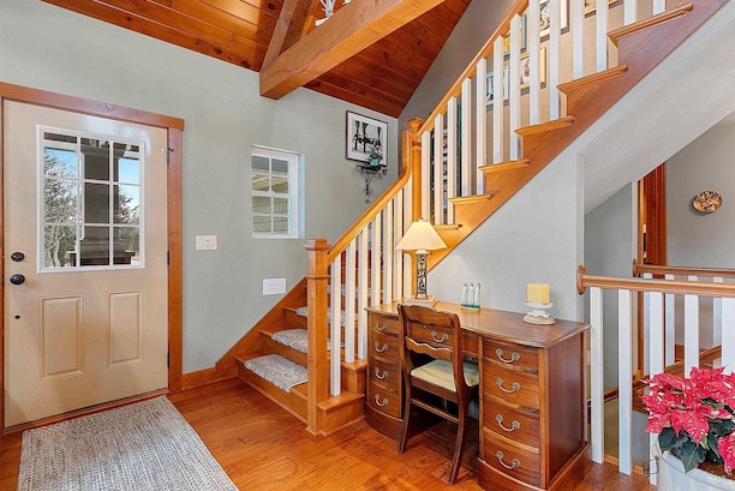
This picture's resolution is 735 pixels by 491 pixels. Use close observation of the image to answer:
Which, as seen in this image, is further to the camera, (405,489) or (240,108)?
(240,108)

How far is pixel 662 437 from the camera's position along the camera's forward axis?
119 cm

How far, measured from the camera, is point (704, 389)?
3.74 ft

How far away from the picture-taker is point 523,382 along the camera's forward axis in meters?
1.62

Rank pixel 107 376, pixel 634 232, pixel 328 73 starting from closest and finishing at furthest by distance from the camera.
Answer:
pixel 107 376 < pixel 634 232 < pixel 328 73

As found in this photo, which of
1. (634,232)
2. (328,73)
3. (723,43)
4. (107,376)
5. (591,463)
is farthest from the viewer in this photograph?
(328,73)

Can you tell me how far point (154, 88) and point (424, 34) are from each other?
272cm

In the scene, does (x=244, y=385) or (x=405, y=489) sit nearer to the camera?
(x=405, y=489)

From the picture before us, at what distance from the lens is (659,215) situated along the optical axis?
4163mm

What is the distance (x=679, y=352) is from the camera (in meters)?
3.74

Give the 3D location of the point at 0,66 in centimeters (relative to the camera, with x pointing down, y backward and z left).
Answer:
(-111, -223, 227)

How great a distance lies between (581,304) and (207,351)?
2786mm

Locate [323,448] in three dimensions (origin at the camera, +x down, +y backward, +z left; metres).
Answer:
(1.20, -2.12, 0.26)

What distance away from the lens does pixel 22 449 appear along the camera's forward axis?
6.79 ft

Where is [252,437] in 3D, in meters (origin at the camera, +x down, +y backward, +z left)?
(1.19, -2.23, 0.71)

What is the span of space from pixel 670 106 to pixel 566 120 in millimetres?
605

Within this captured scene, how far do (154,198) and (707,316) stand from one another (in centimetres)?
532

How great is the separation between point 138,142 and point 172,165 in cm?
26

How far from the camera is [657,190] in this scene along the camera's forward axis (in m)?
4.15

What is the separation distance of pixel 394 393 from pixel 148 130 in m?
2.61

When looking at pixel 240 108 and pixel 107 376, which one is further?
pixel 240 108

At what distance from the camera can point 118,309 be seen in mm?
2622

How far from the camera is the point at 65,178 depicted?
8.05 ft
